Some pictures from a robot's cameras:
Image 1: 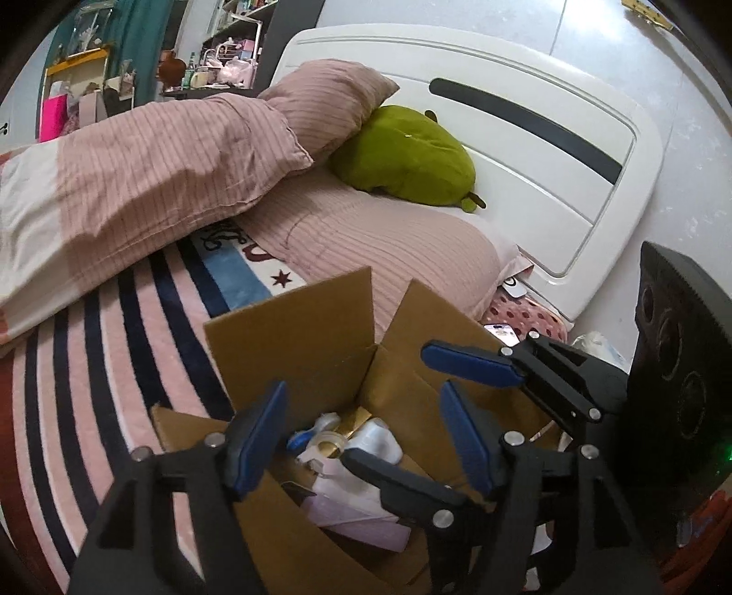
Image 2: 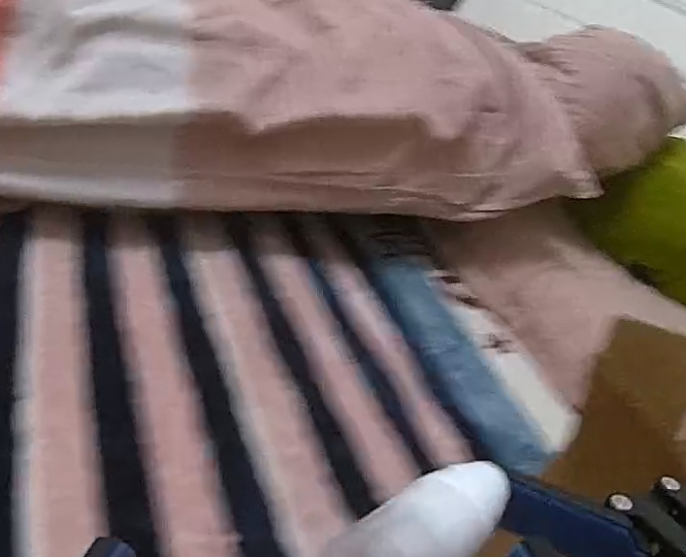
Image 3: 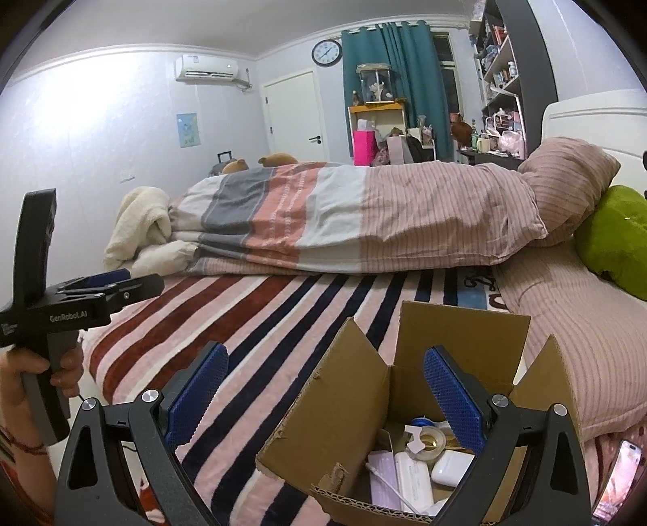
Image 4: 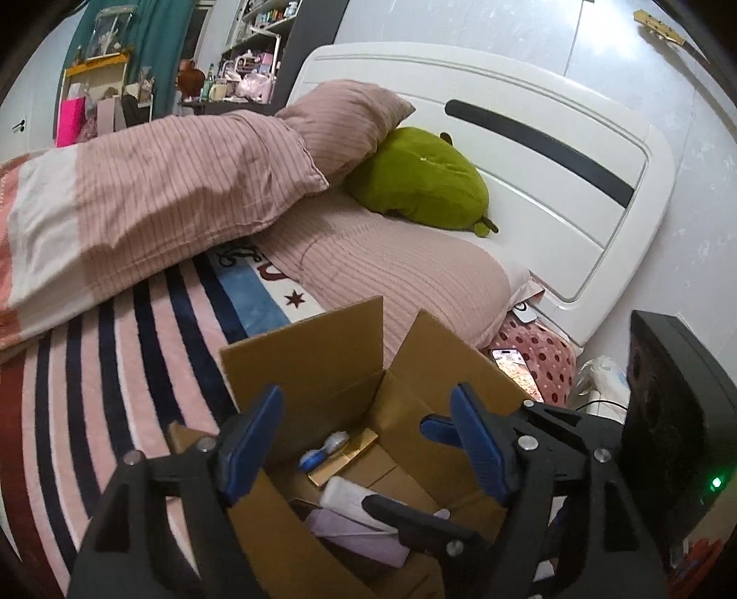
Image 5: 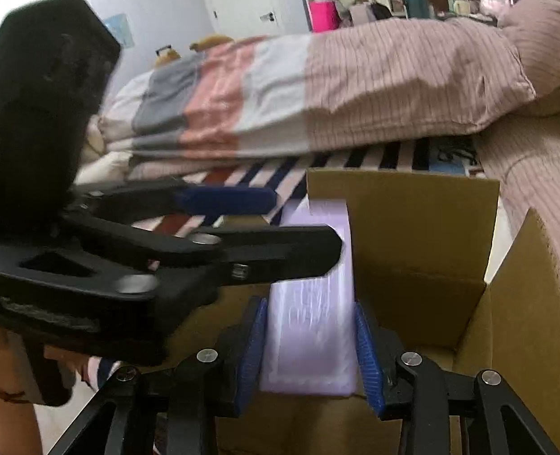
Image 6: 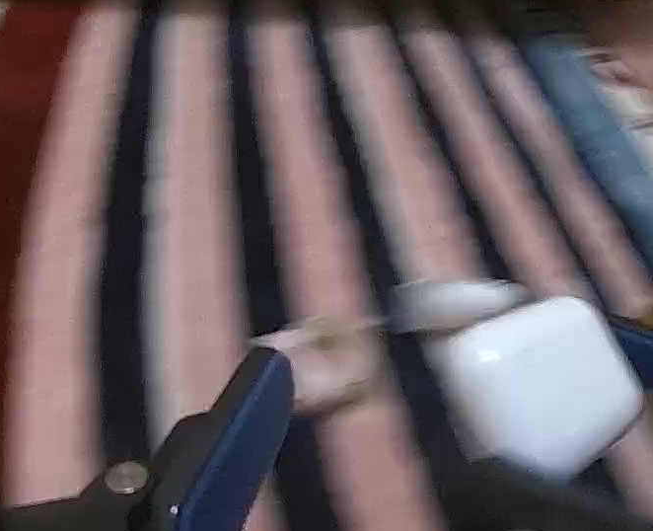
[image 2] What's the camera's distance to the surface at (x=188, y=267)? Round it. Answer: 0.48 m
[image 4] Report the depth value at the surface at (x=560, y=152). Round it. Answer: 0.45 m
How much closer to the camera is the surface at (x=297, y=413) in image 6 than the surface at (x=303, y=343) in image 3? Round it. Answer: 0.17 m
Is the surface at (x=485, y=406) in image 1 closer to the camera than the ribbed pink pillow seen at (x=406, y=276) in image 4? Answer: Yes
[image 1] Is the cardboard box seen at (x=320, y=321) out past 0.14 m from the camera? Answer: Yes
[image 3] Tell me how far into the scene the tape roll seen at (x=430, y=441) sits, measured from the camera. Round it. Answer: 0.21 m
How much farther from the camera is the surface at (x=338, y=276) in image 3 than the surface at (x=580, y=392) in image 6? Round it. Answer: 0.50 m
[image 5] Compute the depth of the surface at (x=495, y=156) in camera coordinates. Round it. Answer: 0.35 m
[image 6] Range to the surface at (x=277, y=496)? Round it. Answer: 0.24 m
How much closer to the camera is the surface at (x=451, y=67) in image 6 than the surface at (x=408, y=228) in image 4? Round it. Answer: 0.09 m
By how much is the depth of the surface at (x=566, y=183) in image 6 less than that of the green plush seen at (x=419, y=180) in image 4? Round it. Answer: 0.11 m
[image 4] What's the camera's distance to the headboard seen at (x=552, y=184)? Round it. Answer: 0.49 m
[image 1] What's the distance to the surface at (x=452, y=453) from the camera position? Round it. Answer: 0.22 m
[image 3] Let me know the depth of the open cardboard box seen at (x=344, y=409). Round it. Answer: 0.17 m
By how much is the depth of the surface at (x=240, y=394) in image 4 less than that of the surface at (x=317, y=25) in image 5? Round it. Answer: 1.89 m
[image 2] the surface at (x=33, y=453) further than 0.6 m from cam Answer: No
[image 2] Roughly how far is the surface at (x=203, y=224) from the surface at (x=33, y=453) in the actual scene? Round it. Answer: 0.32 m
